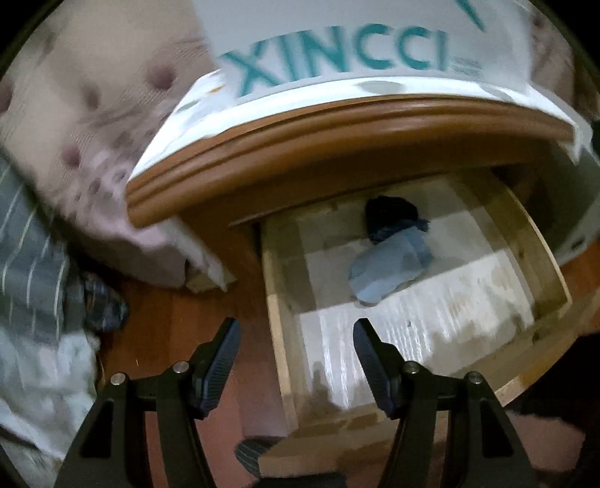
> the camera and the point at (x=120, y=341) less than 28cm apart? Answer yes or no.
No
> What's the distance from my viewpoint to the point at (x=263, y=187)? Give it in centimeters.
15.9cm
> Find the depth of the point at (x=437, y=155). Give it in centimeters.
15.0cm
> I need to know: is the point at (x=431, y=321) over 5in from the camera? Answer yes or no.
Yes
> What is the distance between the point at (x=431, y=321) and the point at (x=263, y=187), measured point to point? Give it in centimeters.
23.7cm
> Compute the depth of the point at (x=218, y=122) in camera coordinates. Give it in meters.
0.121m
